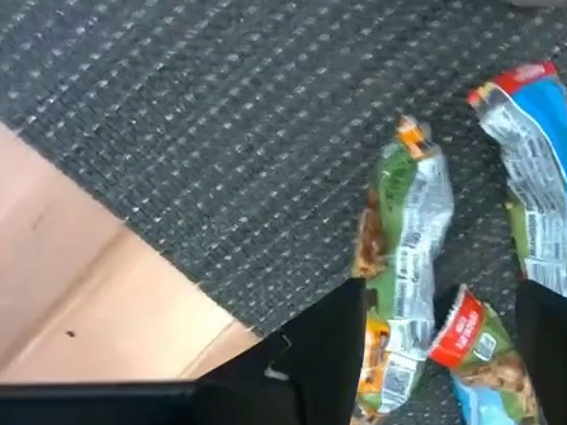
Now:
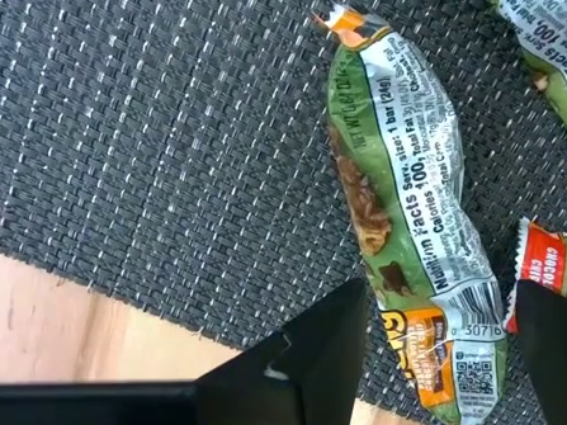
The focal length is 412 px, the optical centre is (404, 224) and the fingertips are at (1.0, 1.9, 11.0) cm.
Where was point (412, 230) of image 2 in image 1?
[397, 274]
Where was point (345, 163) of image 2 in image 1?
[372, 216]
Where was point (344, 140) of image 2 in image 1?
[380, 204]
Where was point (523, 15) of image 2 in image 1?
[516, 172]
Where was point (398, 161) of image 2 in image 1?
[407, 228]
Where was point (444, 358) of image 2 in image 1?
[380, 361]
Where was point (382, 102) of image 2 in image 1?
[414, 191]
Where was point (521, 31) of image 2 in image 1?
[512, 178]
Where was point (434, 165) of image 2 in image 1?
[427, 238]
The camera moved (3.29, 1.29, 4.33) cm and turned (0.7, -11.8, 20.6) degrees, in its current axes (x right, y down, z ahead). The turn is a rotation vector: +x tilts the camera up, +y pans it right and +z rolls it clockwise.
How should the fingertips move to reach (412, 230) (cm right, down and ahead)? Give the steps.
Match in image 1: (397, 274)
Lens distortion: small
Without the rotation = (397, 274) rotated by (-0.7, 11.8, -20.6) degrees = (501, 264)
Shift in x = 501 - 412 = 89 px
Pixels from centre = 501 - 404 = 97 px
Depth = (focal length × move right - pixels from centre × move ahead) / shift = (412 × 3.29 - 97 × 4.33) / 89 = (1355.48 - 420.01) / 89 = 935.47 / 89 = 10.5 cm
Right of the camera = (x - centre x) × depth / focal length = (412 - 404) × 10.5 / 412 = 0.2 cm
Down from the camera = (y - centre y) × depth / focal length = (230 - 224) × 10.5 / 412 = 0.2 cm
Offset = (right, down, depth) - fingertips = (0.2, 0.2, 10.5) - (1.0, 1.9, 11.0) = (-0.8, -1.7, -0.5) cm
Between the fingers? maybe
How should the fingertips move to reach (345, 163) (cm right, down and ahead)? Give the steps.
Match in image 1: (372, 216)
Lens distortion: small
Without the rotation = (372, 216) rotated by (-0.7, 11.8, -20.6) degrees = (455, 218)
Shift in x = 455 - 345 = 110 px
Pixels from centre = 455 - 404 = 51 px
Depth = (focal length × move right - pixels from centre × move ahead) / shift = (412 × 3.29 - 51 × 4.33) / 110 = (1355.48 - 220.83) / 110 = 1134.65 / 110 = 10.3 cm
Right of the camera = (x - centre x) × depth / focal length = (345 - 404) × 10.3 / 412 = -1.5 cm
Down from the camera = (y - centre y) × depth / focal length = (163 - 224) × 10.3 / 412 = -1.5 cm
Offset = (right, down, depth) - fingertips = (-1.5, -1.5, 10.3) - (1.0, 1.9, 11.0) = (-2.5, -3.4, -0.7) cm
Between the fingers? no
